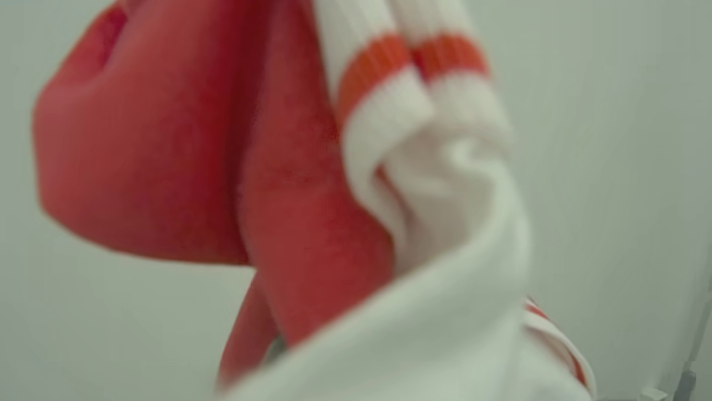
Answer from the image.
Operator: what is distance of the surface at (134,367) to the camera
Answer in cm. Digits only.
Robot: 44.5
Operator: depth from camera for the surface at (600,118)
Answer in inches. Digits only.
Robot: 27.0
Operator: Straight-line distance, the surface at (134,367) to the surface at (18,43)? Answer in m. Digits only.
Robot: 0.309
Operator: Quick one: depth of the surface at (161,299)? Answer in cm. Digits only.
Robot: 43.4
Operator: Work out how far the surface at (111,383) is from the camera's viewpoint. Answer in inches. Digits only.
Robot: 17.2
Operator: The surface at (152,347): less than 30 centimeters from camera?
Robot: nope
